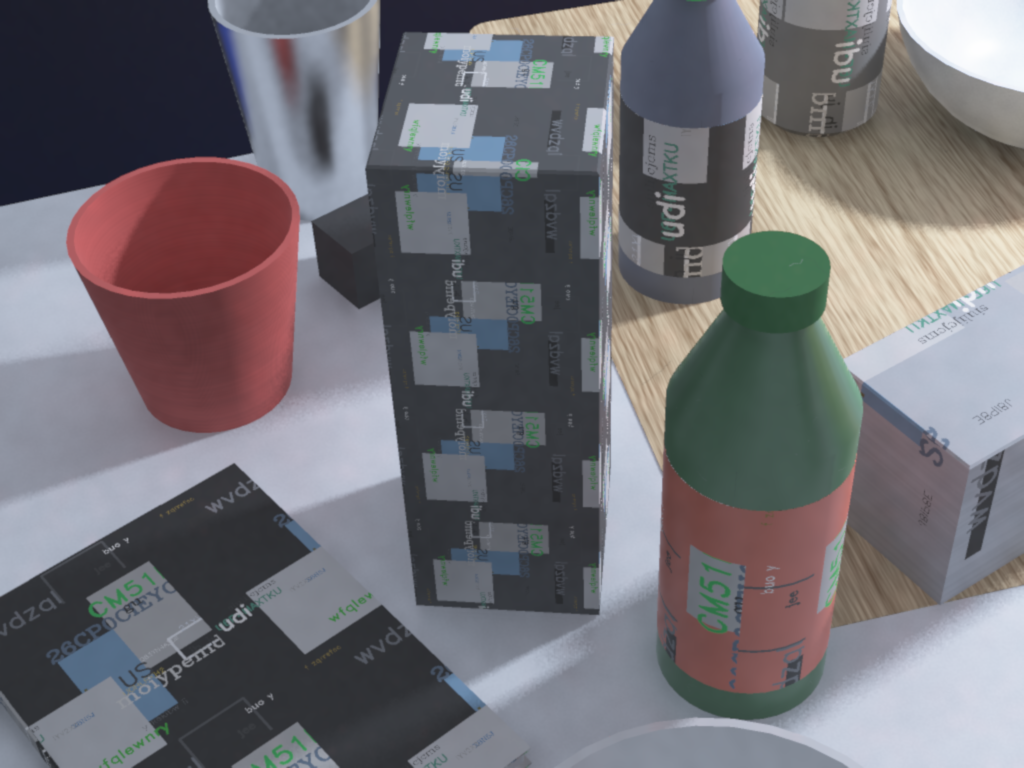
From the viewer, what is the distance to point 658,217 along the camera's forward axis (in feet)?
2.250

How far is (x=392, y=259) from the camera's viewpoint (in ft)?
1.593

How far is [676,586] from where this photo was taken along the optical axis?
0.527 m

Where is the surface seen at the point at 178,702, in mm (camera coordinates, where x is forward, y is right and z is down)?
(556, -113, 108)

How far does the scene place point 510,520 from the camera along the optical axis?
0.558m

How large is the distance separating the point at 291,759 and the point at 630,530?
0.518 feet

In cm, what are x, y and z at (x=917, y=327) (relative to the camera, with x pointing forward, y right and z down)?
(59.0, 14.6, -2.0)

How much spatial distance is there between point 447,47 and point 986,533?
0.826 feet

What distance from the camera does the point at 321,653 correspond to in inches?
22.39

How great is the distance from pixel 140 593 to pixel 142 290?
14.6 centimetres

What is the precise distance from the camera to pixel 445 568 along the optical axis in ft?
1.899

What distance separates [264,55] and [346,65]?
1.42 inches

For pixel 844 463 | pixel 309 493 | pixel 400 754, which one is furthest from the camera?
pixel 309 493

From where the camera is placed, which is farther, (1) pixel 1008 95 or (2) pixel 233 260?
(1) pixel 1008 95

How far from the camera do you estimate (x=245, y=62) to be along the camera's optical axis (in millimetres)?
707

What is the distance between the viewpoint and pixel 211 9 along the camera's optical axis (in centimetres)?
71.0
